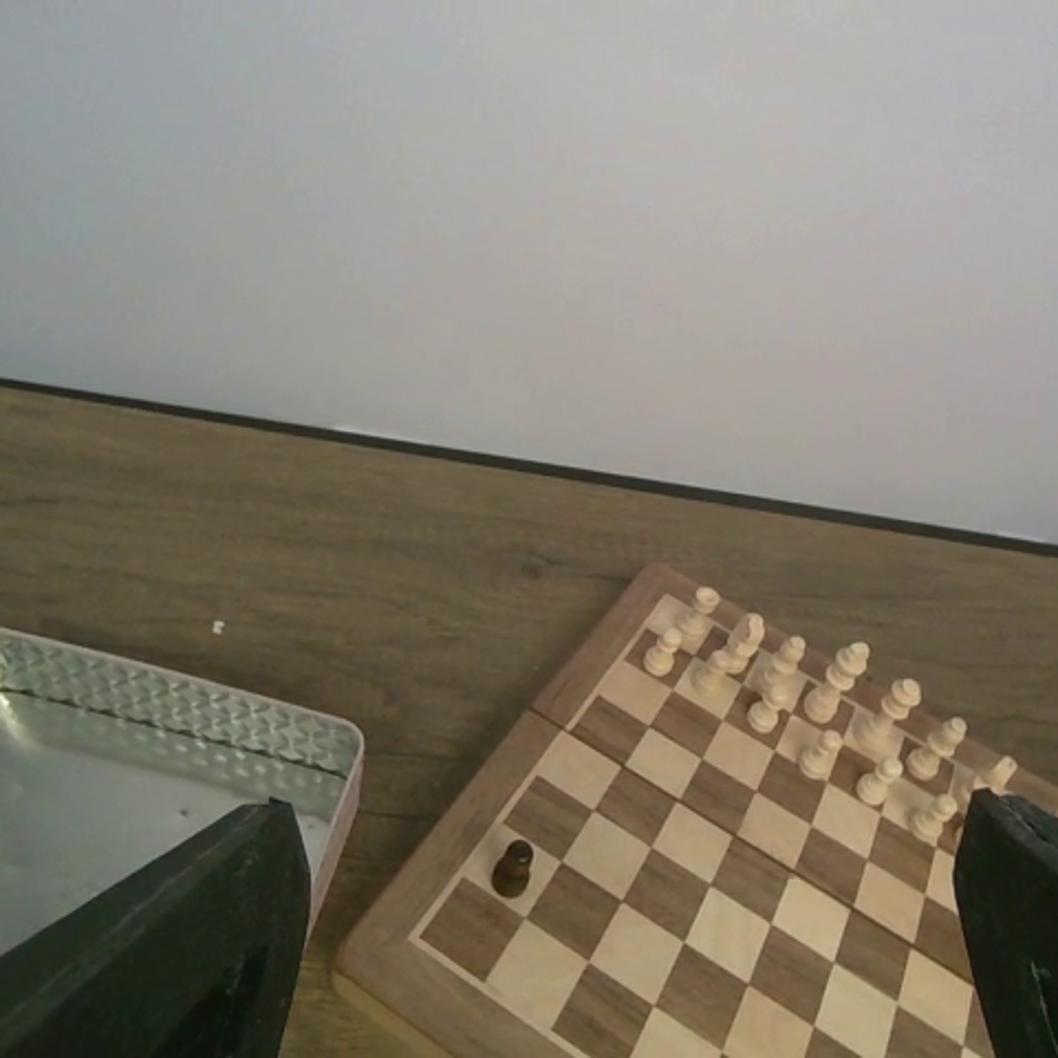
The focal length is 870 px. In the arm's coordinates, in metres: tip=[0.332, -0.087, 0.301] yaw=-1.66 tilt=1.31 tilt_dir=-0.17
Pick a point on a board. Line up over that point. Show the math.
Board: pixel (719, 902)
Where the gripper would land: below the image
Gap right in the image ≈ 0.114 m
Gap up in the image ≈ 0.133 m
Image right, in the arm's axes = (cos(yaw), sin(yaw)) = (cos(-1.66), sin(-1.66)) = (-0.089, -0.996)
Image up, in the arm's axes = (-sin(yaw), cos(yaw)) = (0.996, -0.089)
Move = gap right × image right + gap up × image up = 0.114 × (-0.089, -0.996) + 0.133 × (0.996, -0.089) = (0.122, -0.125) m
Goal = tip + move = (0.332, -0.087) + (0.122, -0.125) = (0.454, -0.212) m
Distance to move = √(0.122² + (-0.125)²) = 0.175 m
Lined up before the move (within 0.02 m)? 0.175 ≥ 0.02, so no
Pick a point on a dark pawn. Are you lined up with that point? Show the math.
Dark pawn: pixel (514, 869)
Where the gripper would land: below the image
Gap right in the image ≈ 0.020 m
Gap up in the image ≈ 0.126 m
Image right, in the arm's axes = (cos(yaw), sin(yaw)) = (cos(-1.66), sin(-1.66)) = (-0.089, -0.996)
Image up, in the arm's axes = (-sin(yaw), cos(yaw)) = (0.996, -0.089)
Move = gap right × image right + gap up × image up = 0.020 × (-0.089, -0.996) + 0.126 × (0.996, -0.089) = (0.124, -0.031) m
Goal = tip + move = (0.332, -0.087) + (0.124, -0.031) = (0.456, -0.118) m
Distance to move = √(0.124² + (-0.031)²) = 0.128 m
Lined up (within 0.02 m)? 0.128 ≥ 0.02, so no
